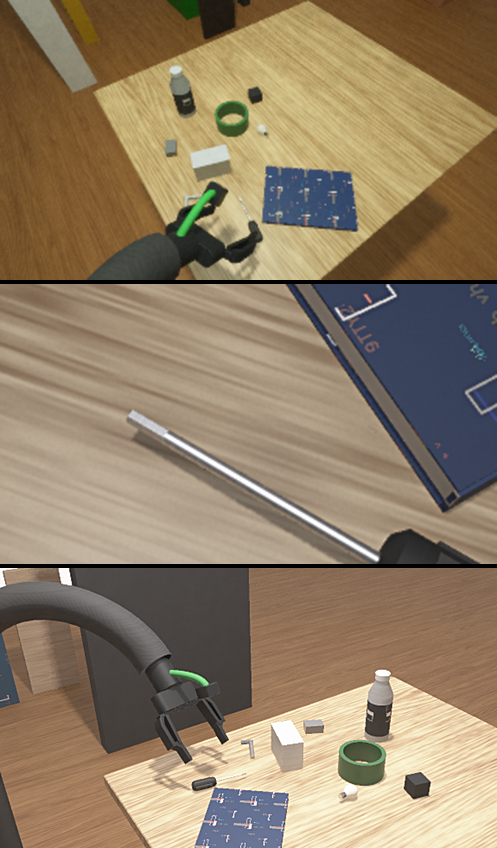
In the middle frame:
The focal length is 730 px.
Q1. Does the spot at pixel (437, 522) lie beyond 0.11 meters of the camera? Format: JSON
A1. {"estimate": true}

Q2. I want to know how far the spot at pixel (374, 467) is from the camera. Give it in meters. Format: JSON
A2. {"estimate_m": 0.180}

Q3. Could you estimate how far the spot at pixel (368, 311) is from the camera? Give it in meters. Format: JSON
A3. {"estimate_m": 0.183}

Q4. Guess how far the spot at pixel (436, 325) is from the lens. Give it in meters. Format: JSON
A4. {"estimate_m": 0.183}

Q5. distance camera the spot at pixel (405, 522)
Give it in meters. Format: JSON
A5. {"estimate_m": 0.175}

